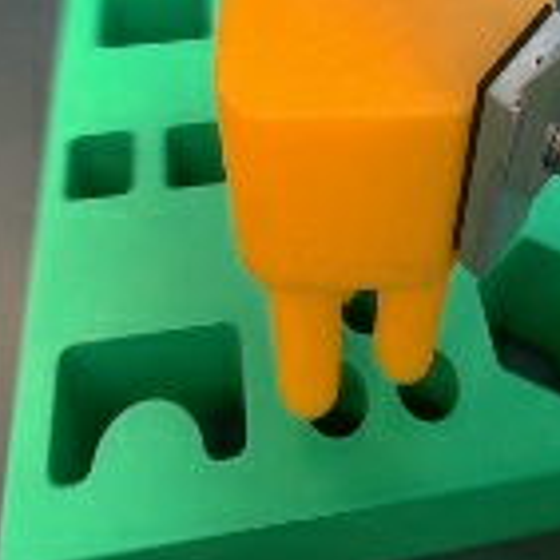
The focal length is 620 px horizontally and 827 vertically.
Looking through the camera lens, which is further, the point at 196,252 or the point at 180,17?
the point at 180,17

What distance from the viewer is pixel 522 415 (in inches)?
7.98

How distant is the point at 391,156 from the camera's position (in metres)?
0.105

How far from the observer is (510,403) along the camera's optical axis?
20.5 centimetres

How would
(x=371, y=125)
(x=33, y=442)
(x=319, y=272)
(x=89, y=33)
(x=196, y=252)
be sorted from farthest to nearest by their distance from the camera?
(x=89, y=33)
(x=196, y=252)
(x=33, y=442)
(x=319, y=272)
(x=371, y=125)

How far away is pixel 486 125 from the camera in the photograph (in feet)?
0.326

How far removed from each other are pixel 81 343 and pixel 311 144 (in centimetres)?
14.1

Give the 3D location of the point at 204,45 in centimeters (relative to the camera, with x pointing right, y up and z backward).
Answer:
(-3.5, 8.2, -28.9)

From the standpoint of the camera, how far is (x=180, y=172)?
0.283m

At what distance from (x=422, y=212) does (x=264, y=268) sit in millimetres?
33

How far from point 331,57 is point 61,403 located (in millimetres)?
151

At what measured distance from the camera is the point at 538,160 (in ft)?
0.343

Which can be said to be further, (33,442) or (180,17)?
(180,17)

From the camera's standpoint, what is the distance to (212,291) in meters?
0.228

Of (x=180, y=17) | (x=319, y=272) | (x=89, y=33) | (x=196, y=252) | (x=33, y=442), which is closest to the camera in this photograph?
(x=319, y=272)

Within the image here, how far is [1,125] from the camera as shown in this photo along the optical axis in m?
0.338

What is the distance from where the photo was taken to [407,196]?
0.363 feet

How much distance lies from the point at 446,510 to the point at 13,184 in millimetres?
239

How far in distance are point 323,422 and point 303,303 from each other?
3.95 inches

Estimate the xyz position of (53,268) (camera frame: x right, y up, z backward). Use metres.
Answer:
(-0.082, 0.003, -0.234)

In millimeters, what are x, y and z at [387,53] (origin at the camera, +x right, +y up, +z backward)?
(19, 30, -105)

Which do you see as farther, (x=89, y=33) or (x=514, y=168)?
(x=89, y=33)

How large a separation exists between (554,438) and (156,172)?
0.167 metres
